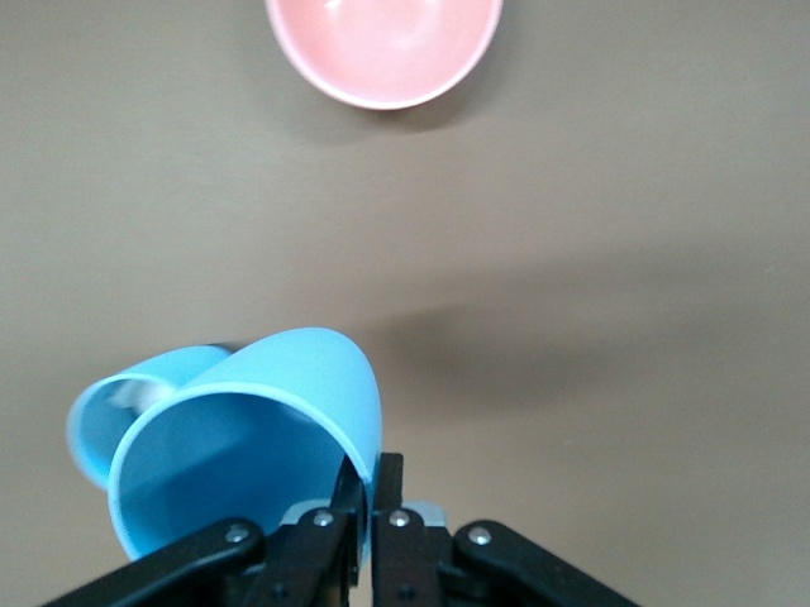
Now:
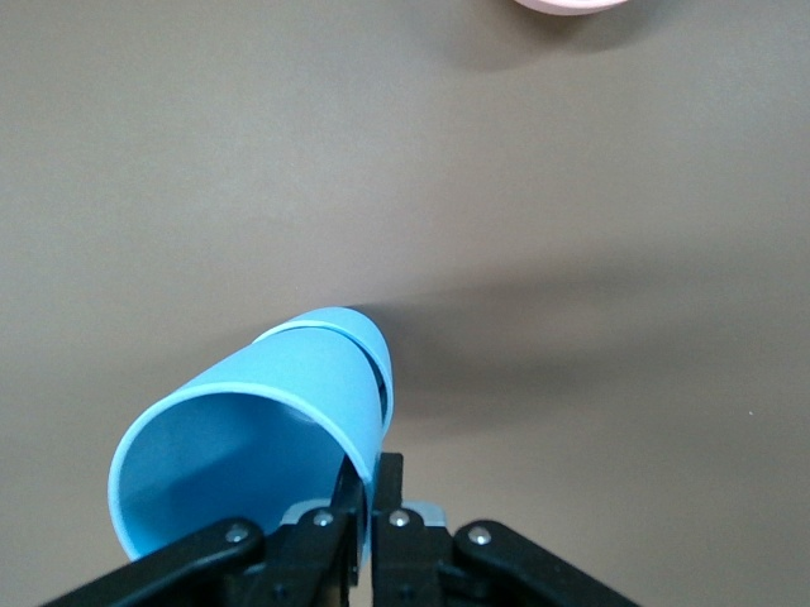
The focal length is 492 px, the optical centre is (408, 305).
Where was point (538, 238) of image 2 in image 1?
[380, 286]
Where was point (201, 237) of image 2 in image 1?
[86, 277]
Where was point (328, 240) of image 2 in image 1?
[197, 284]
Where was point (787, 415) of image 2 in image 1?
[600, 440]
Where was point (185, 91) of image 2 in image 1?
[68, 152]
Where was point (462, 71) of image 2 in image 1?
[310, 142]
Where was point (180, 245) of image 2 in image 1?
[67, 284]
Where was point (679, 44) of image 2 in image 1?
[495, 126]
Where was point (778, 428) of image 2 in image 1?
[593, 451]
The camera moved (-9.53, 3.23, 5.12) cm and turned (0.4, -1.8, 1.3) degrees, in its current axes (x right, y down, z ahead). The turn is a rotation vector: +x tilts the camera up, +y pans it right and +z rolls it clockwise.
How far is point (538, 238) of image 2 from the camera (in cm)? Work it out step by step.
Same point in image 1: (380, 286)
Lens distortion: small
With the camera's turn undone = (380, 286) rotated by (-0.4, 1.8, -1.3) degrees = (395, 290)
Parallax in x = 395 - 538 = -143 px
Pixels from centre = 395 - 408 = -13 px
Depth = (focal length * move right - pixels from centre * move ahead) / parallax = (492 * (-9.53) - (-13) * 5.12) / (-143) = (-4688.76 - (-66.56)) / (-143) = -4622.2 / (-143) = 32.3 cm
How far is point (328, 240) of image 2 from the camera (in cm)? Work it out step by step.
Same point in image 1: (197, 284)
Lens distortion: small
With the camera's turn undone = (197, 284) rotated by (-0.4, 1.8, -1.3) degrees = (215, 292)
Parallax in x = 215 - 328 = -113 px
Pixels from centre = 215 - 408 = -193 px
Depth = (focal length * move right - pixels from centre * move ahead) / parallax = (492 * (-9.53) - (-193) * 5.12) / (-113) = (-4688.76 - (-988.16)) / (-113) = -3700.6 / (-113) = 32.7 cm
